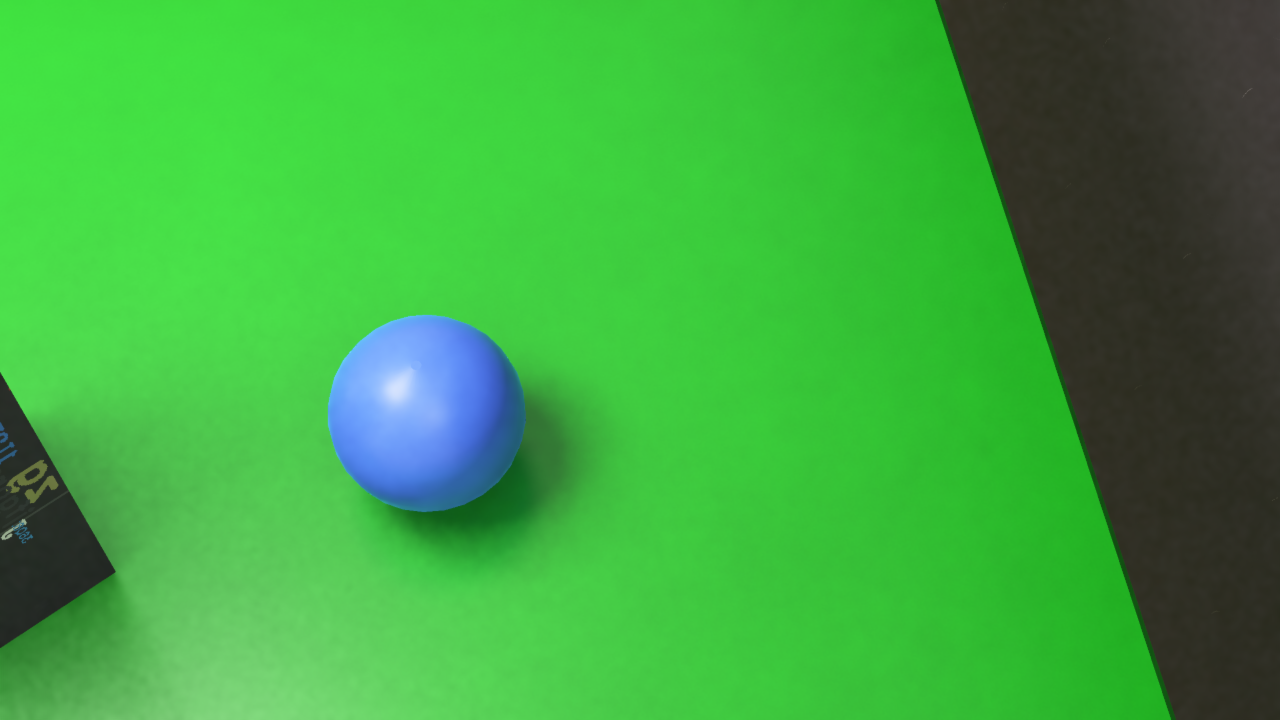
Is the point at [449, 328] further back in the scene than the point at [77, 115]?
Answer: No.
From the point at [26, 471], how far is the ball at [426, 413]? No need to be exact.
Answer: 0.11 meters.
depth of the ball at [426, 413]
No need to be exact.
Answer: 0.60 meters.
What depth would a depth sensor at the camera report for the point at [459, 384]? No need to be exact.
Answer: 0.60 meters.
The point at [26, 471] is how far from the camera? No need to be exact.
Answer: 0.56 meters.
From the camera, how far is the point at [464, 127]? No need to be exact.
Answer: 0.71 meters.
